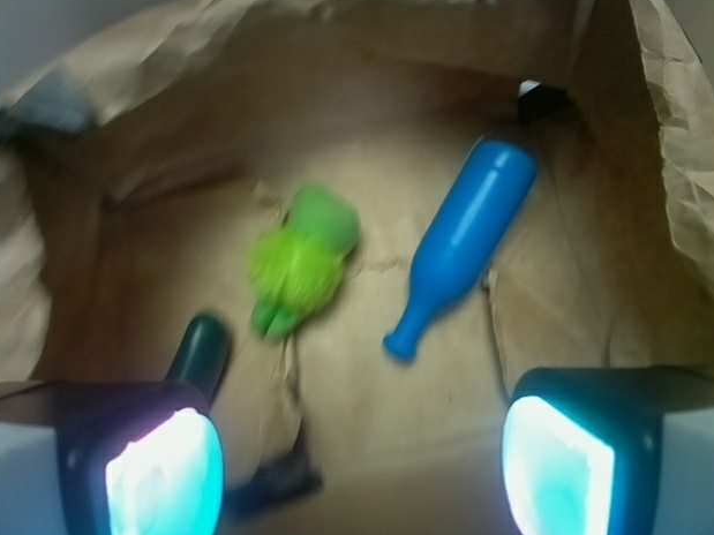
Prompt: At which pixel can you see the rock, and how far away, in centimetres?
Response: Not in this picture.

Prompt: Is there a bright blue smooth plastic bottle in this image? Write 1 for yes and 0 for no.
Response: 1

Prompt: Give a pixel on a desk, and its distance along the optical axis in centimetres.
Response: No desk in this image.

